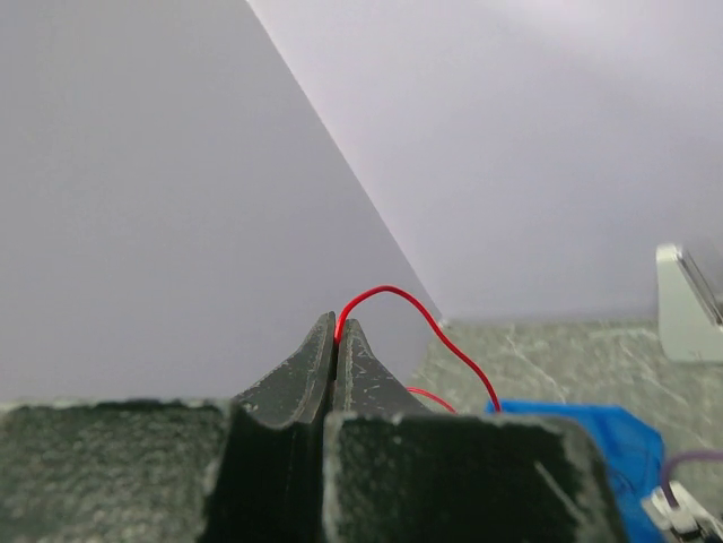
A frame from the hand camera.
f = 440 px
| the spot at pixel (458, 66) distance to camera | 30 in |
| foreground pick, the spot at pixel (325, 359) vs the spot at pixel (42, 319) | the spot at pixel (325, 359) |
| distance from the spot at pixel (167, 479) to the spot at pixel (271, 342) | 33 in |
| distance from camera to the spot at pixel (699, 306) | 26 in |
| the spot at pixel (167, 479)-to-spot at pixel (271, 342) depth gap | 32 in |
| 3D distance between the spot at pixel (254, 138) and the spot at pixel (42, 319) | 19 in |
